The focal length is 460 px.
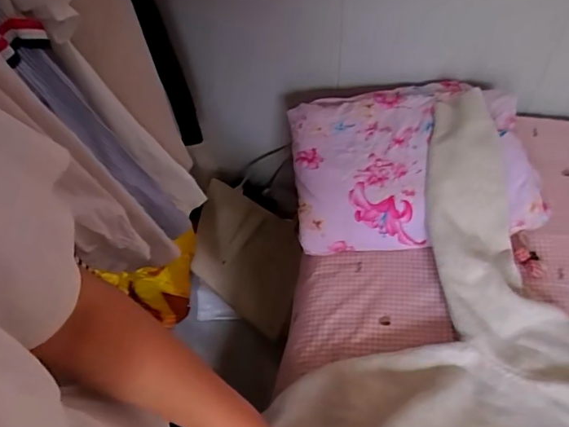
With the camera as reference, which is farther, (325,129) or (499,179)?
(325,129)

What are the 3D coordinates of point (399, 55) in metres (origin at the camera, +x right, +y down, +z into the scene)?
(0.220, -0.305, 0.893)

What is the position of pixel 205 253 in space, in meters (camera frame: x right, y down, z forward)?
(-0.214, 0.106, 1.253)

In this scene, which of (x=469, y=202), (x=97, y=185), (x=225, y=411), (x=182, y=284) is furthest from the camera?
(x=182, y=284)

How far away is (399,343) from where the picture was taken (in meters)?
0.697

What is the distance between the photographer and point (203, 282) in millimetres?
1335

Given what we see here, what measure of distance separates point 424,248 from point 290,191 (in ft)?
1.914

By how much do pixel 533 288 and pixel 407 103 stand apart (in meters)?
0.382

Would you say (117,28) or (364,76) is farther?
(364,76)

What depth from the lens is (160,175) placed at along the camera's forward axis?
26.71 inches

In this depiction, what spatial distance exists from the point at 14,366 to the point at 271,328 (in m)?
0.978

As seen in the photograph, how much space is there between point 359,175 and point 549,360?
1.278 ft

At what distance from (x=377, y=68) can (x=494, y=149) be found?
30.4 centimetres

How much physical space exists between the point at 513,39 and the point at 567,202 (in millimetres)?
304

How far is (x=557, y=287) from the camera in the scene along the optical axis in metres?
0.736

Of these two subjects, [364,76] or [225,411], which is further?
[364,76]

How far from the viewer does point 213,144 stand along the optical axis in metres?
1.226

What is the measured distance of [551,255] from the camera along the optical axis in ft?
2.514

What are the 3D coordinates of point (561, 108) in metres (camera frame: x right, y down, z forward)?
(0.555, -0.210, 0.929)

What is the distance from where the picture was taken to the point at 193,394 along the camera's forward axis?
391 millimetres

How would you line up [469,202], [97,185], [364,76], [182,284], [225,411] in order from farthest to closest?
[182,284] > [364,76] > [469,202] > [97,185] > [225,411]

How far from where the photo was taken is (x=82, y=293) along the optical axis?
344 millimetres

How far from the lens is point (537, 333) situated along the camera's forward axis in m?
0.668
